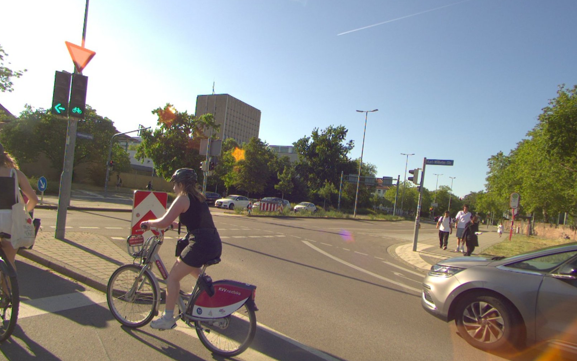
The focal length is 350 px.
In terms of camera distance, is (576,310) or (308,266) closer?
(576,310)

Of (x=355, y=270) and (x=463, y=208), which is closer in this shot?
(x=355, y=270)

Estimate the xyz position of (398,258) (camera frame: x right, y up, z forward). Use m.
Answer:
(3.74, -2.56, 12.01)

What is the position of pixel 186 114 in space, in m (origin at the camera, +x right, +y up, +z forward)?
(-13.38, 8.15, 46.08)

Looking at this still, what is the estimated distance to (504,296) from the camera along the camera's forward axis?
477 cm

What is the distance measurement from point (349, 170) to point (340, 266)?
71579 millimetres

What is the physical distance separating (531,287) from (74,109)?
7.86 m

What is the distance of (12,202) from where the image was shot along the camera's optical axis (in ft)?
10.0

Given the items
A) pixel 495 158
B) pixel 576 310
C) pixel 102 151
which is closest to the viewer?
pixel 576 310

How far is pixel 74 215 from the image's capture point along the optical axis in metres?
12.9

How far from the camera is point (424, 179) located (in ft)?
45.2

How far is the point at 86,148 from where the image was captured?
31222 mm

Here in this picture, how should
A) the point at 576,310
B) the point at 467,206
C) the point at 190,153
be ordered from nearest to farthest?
the point at 576,310 < the point at 467,206 < the point at 190,153

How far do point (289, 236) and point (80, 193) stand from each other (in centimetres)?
2540

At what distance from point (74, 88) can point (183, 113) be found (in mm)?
40958

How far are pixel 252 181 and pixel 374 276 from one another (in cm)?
5658

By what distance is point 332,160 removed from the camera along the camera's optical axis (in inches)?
3122

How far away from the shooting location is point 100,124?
32.9 meters

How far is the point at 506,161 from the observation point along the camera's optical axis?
5943cm

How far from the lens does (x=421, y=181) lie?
1375 cm

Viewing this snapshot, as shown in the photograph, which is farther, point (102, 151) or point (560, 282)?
point (102, 151)

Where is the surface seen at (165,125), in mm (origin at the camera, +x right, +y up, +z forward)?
(-16210, 6928, 46424)

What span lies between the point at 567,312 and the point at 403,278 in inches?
194
